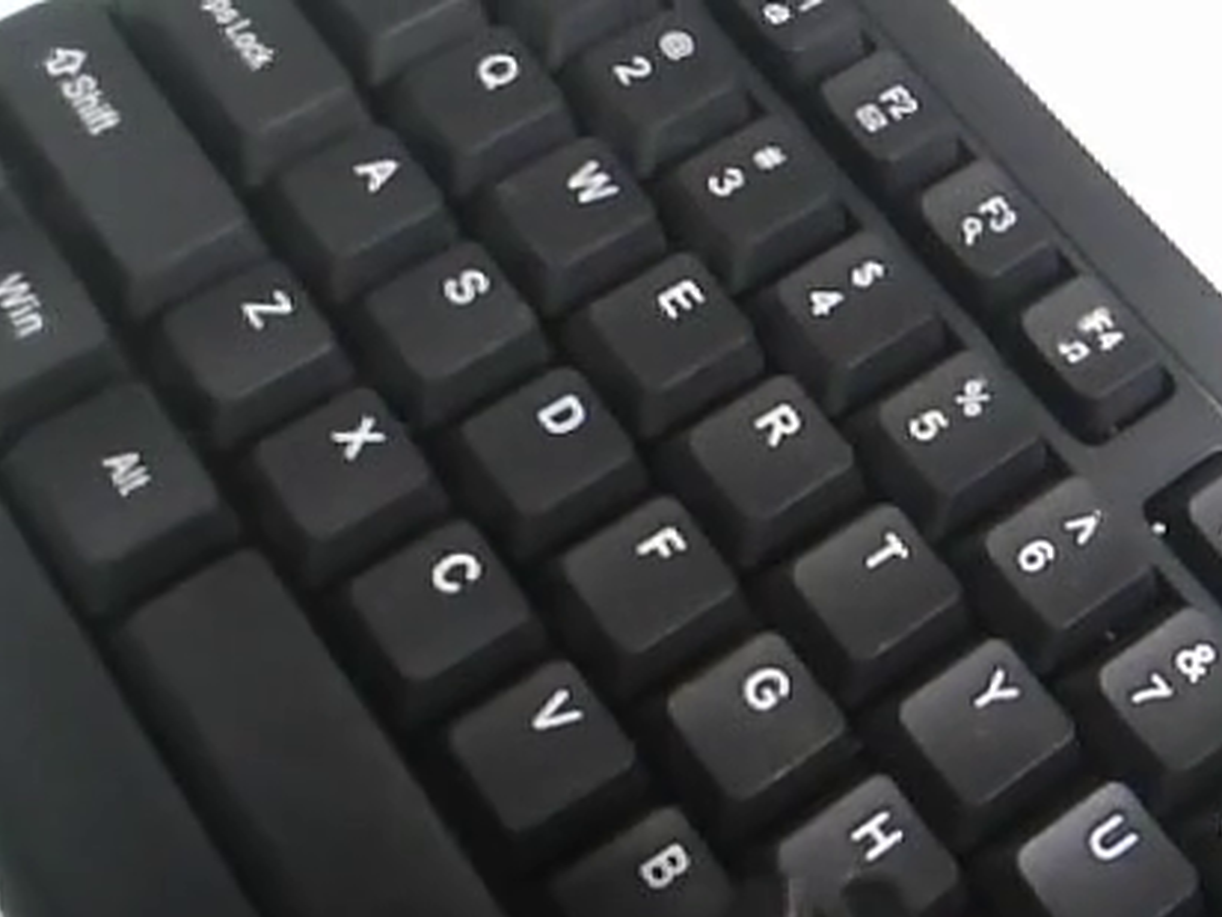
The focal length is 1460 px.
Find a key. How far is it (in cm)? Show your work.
Pixel: (123, 505)
Opposite edges: (66, 417), (168, 581)
Size in the image = √((168 - 66)² + (581 - 417)²) = 193 px
True size ≈ 2.1 cm
Depth = focal length × true size / size in the image = 1460 × 2.1 / 193 = 15.9 cm
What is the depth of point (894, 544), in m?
0.155
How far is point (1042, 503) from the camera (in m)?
0.158
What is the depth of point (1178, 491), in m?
0.161
